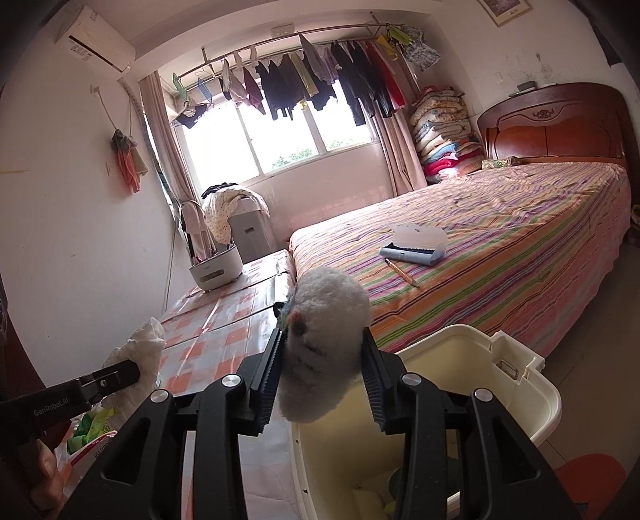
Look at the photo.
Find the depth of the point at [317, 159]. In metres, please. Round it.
2.70 metres
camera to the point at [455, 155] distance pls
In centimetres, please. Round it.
196 centimetres
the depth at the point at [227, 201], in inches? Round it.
83 inches
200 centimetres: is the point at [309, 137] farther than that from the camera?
yes
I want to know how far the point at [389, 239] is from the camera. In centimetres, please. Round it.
65 centimetres
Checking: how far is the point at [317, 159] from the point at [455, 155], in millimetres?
1560 millimetres
